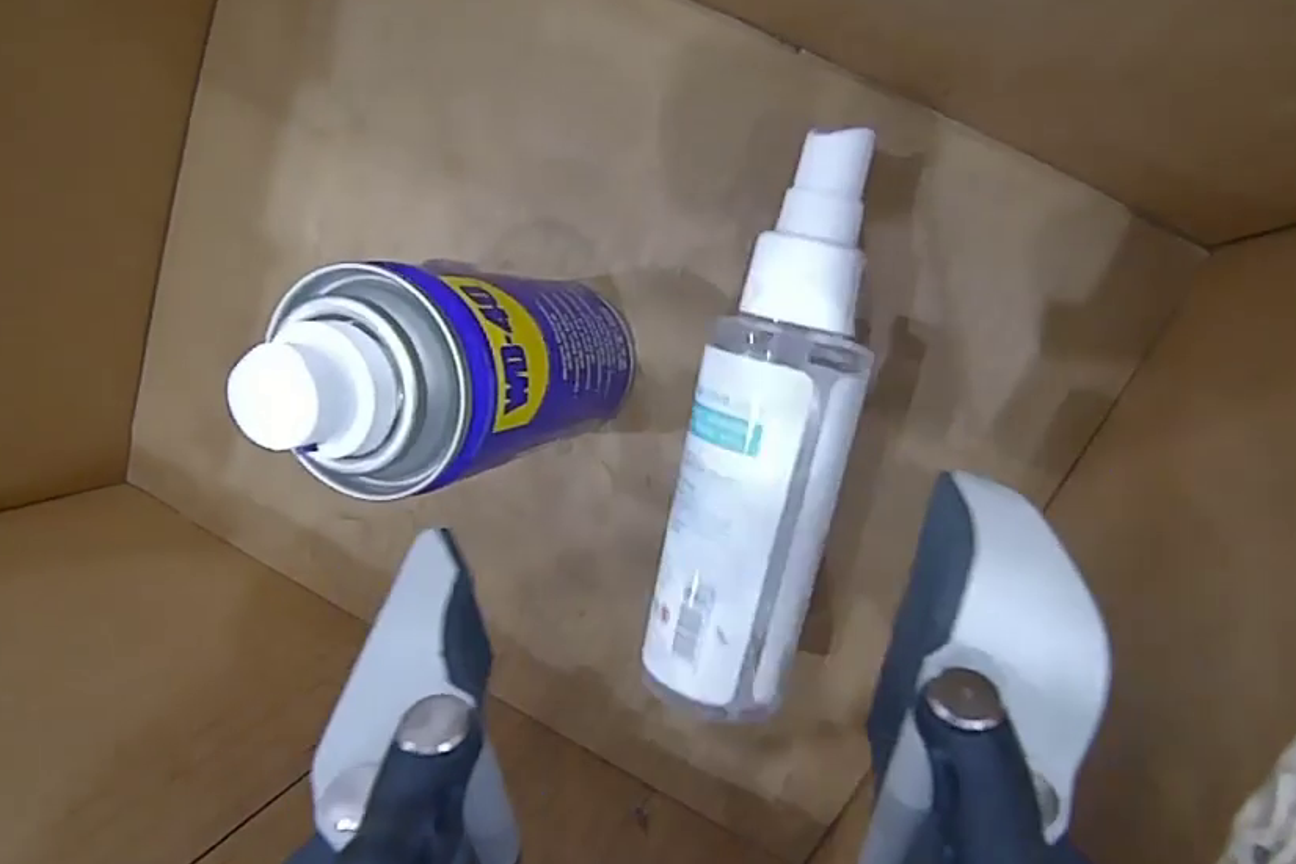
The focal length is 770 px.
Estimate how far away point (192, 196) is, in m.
0.247
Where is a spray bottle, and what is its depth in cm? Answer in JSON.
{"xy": [758, 452], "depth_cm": 16.9}
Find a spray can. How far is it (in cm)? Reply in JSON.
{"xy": [425, 373], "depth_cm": 13.3}
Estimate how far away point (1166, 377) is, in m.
0.181
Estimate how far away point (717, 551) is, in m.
0.178
